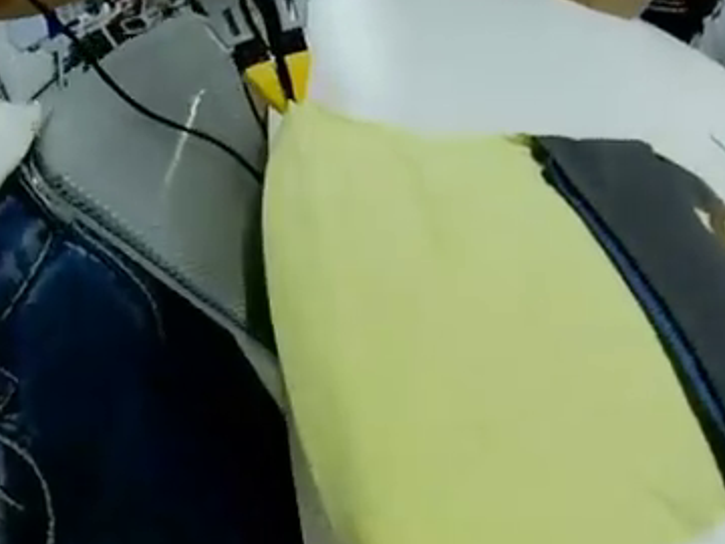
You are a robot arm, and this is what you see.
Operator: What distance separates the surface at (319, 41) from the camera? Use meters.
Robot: about 0.65 m
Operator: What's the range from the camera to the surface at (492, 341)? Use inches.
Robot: about 8 in
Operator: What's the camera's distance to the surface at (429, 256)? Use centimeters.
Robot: about 25 cm
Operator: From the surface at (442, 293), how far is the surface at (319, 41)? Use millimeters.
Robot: about 596 mm
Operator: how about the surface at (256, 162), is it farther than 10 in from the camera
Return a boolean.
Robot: true
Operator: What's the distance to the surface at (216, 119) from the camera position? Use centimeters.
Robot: about 37 cm
